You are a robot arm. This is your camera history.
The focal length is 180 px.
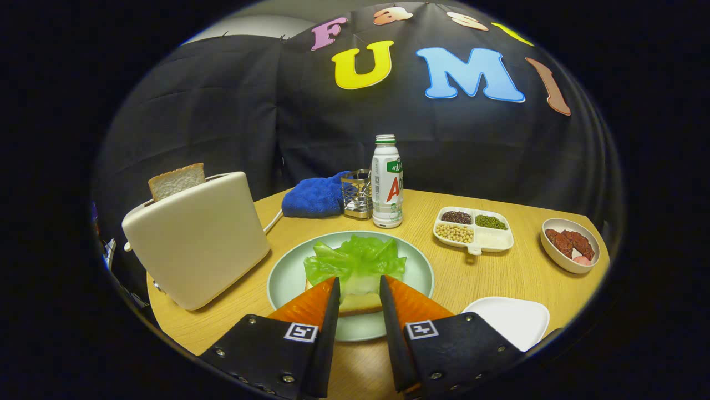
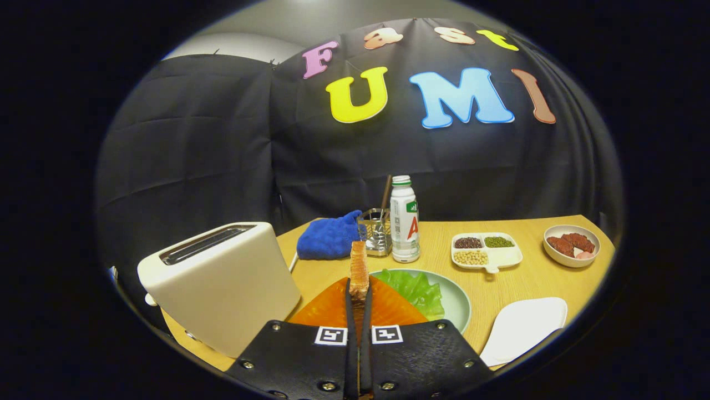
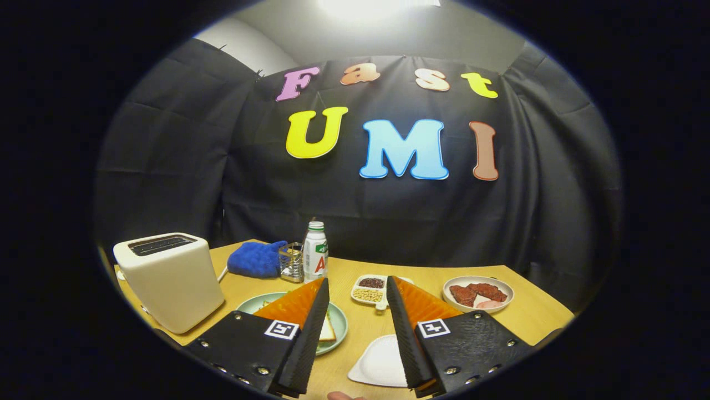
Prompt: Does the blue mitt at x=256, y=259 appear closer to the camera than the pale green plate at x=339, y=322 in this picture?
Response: no

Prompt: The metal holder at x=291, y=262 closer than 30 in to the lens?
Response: yes

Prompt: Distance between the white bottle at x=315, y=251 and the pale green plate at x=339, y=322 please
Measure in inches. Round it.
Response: Roughly 8 in in a straight line.

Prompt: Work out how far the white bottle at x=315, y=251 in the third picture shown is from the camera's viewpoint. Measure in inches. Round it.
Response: 16 in.

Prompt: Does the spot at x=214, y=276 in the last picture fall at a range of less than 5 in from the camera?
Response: no

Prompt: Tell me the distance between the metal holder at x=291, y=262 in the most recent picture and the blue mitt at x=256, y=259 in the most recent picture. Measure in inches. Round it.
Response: Straight line: 4 in.

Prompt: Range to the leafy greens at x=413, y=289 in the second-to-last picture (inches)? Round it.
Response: I'd say 9 in.

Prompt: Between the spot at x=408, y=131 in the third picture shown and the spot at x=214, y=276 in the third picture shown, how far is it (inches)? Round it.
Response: Somewhere around 33 in.

